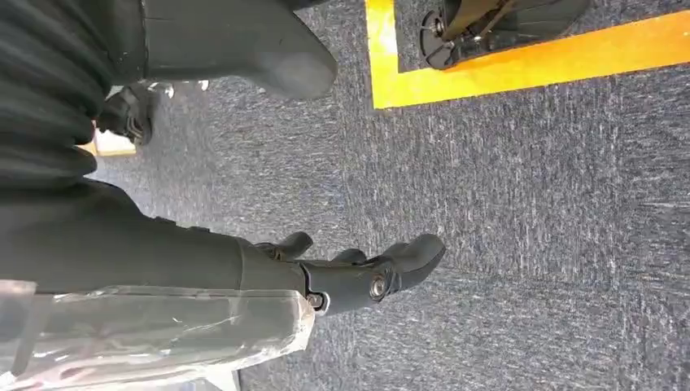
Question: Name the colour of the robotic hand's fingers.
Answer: Black or dark grey

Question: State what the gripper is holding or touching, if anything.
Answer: The gripper does not appear to be holding or touching anything.

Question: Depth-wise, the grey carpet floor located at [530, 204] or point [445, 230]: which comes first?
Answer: The grey carpet floor located at [530, 204].

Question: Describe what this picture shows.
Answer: A black robotic hand and other dark robot parts are seen above a grey carpet, with clear plastic at the lower left and a corner of yellow-orange tape near a dark object at the top.

